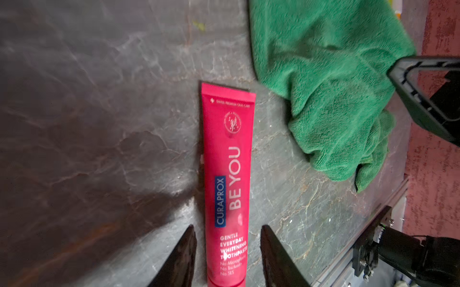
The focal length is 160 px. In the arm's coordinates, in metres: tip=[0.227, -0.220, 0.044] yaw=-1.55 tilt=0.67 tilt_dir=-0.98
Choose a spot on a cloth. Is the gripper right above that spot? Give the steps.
Cloth: at (323, 74)
Going straight down, the gripper lands at: (215, 219)
Offset right in the picture ≈ 0.087 m
Offset up in the picture ≈ 0.096 m
Picture right, in the arm's axes = (cos(yaw), sin(yaw)) = (cos(-1.55), sin(-1.55)) = (0.021, -1.000)
Picture up, in the arm's axes = (-sin(yaw), cos(yaw)) = (1.000, 0.021)
Move = offset right × picture right + offset up × picture up = 0.087 × (0.021, -1.000) + 0.096 × (1.000, 0.021) = (0.098, -0.085) m
Goal = tip + move = (0.227, -0.220) + (0.098, -0.085) = (0.325, -0.305) m
Distance to move = √(0.098² + (-0.085)²) = 0.130 m
Lined up (within 0.02 m)? 0.130 ≥ 0.02, so no
